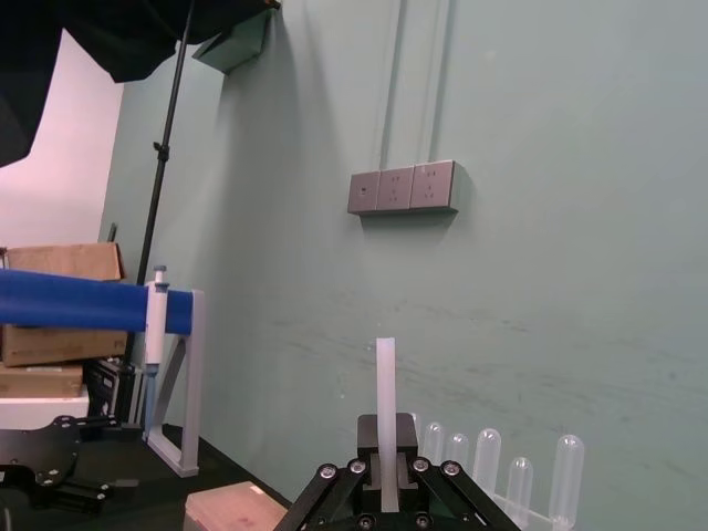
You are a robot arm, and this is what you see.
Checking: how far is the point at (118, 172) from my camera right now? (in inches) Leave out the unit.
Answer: 92.9
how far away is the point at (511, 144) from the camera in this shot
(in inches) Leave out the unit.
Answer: 29.4
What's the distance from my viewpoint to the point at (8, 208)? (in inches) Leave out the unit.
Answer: 85.3
